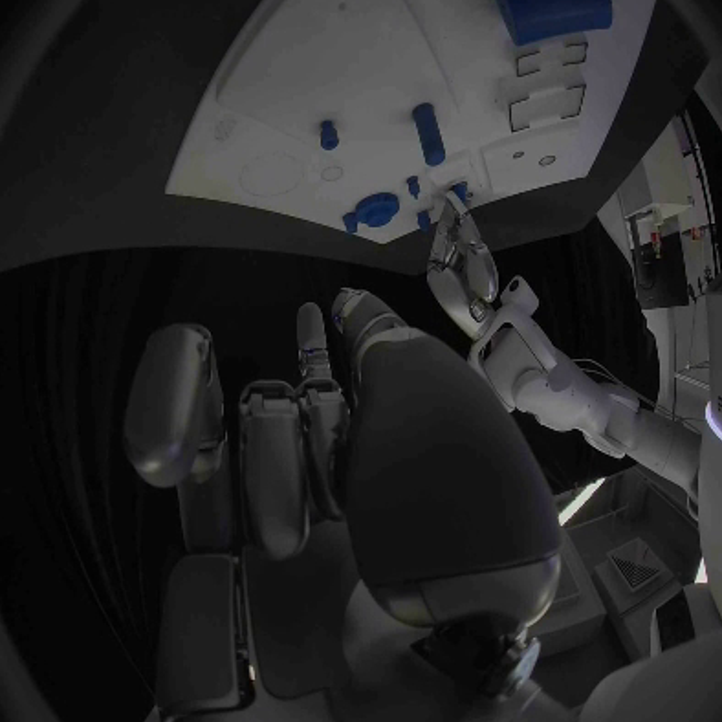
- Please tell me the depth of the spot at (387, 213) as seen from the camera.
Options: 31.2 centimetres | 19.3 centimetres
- 31.2 centimetres
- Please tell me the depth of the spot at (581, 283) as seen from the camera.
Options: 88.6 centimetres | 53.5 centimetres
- 88.6 centimetres
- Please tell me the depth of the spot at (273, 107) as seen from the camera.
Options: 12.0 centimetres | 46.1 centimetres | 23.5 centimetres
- 12.0 centimetres
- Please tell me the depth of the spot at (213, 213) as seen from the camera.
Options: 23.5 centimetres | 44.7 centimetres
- 23.5 centimetres
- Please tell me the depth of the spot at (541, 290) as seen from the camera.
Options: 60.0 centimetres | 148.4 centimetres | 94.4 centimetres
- 94.4 centimetres
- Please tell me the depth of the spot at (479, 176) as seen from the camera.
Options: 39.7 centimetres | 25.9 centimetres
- 25.9 centimetres
